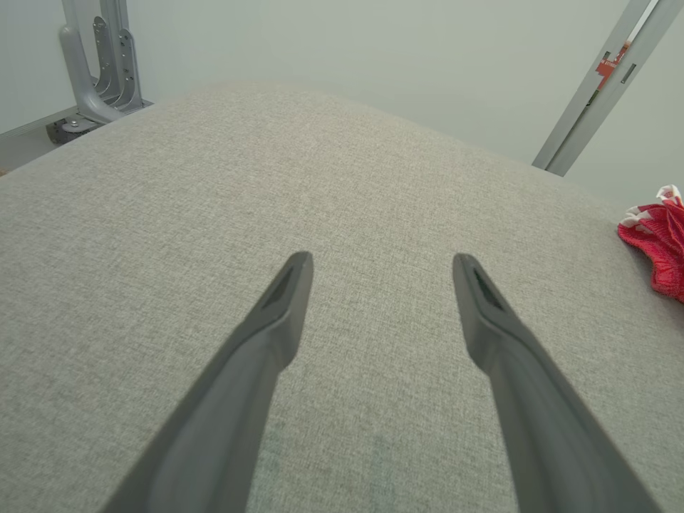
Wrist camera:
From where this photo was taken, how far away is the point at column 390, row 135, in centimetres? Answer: 37.4 centimetres
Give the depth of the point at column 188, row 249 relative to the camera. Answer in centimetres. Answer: 21.3 centimetres
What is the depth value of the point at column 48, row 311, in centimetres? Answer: 17.6 centimetres
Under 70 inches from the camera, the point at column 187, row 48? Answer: yes
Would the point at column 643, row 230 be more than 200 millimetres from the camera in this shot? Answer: yes
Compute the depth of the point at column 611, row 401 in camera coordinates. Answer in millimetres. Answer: 188 millimetres
